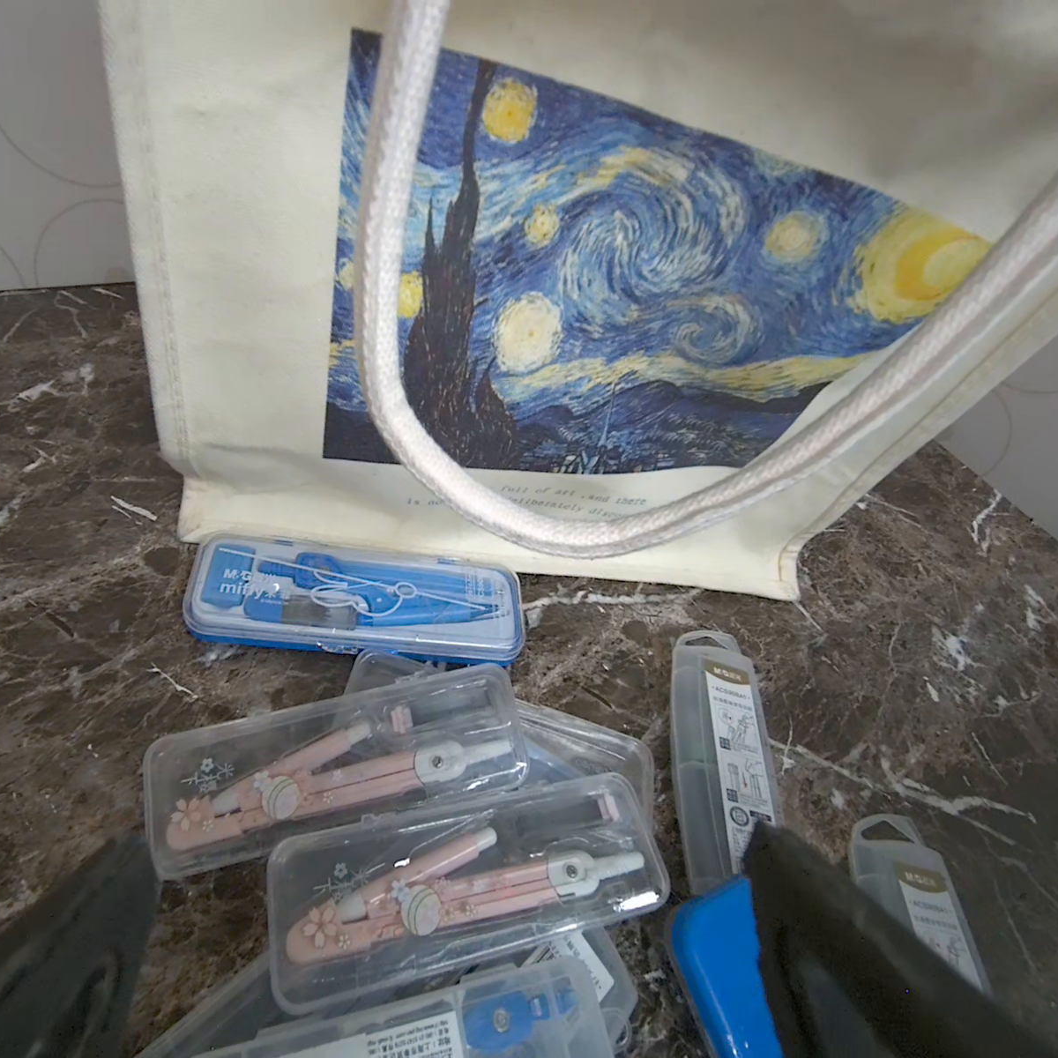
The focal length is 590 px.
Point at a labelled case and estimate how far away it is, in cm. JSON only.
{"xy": [412, 894], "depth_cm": 19.2}
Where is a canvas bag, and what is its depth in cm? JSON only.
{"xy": [747, 178], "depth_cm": 19.6}
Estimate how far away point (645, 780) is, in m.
0.263
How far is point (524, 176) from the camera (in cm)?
19.5
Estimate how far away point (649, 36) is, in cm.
16.1
